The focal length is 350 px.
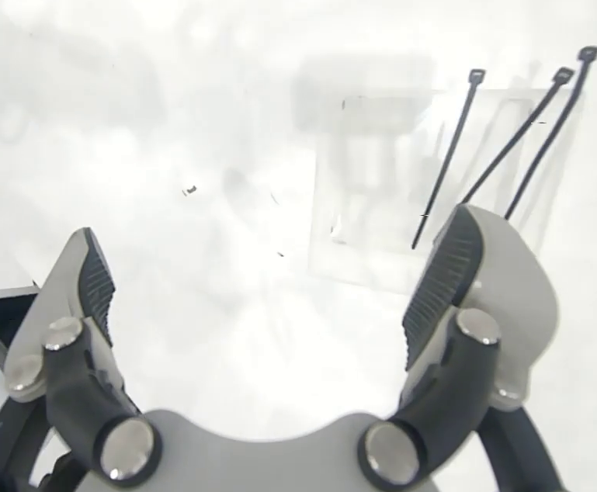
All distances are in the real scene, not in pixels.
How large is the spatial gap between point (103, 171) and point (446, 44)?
24.0 centimetres

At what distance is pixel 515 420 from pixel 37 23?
333mm

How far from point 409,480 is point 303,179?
0.544ft

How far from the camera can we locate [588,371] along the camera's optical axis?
20.1cm

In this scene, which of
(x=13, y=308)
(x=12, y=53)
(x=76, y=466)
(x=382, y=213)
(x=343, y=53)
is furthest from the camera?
(x=13, y=308)

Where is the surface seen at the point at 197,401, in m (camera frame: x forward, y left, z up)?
(0.304, 0.088, -0.130)

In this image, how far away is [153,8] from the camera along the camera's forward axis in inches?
7.48

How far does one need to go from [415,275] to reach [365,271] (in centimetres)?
2.8

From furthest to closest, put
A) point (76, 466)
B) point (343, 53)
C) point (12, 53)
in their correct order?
point (12, 53)
point (343, 53)
point (76, 466)

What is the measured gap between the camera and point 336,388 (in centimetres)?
25.4

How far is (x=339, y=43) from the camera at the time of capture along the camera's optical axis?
0.565 feet

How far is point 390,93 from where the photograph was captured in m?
0.17

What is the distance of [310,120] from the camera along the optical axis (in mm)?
191

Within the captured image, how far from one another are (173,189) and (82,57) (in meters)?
0.12

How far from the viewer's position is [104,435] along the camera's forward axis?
62 mm

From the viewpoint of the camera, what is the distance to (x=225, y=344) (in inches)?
10.69

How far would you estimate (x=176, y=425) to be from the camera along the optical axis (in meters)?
0.06

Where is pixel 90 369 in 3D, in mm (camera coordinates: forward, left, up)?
(72, 44, -25)

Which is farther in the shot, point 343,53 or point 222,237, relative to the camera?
point 222,237

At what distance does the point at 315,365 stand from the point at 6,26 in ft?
1.11

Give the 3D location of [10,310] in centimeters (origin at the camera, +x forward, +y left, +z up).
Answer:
(58.0, 51.4, -11.2)

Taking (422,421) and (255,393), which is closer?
(422,421)

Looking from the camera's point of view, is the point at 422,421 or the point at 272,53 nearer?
the point at 422,421
